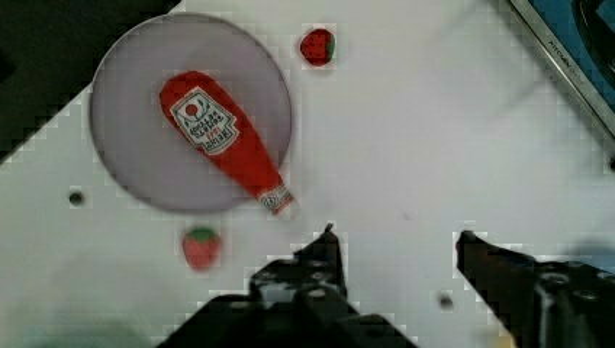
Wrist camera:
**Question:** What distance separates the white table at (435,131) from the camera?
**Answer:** ~566 mm

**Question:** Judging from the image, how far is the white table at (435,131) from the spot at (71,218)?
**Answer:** ~464 mm

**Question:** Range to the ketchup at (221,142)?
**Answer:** ~509 mm

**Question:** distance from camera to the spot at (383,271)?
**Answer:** ~558 mm

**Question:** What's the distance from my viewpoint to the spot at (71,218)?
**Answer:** ~550 mm

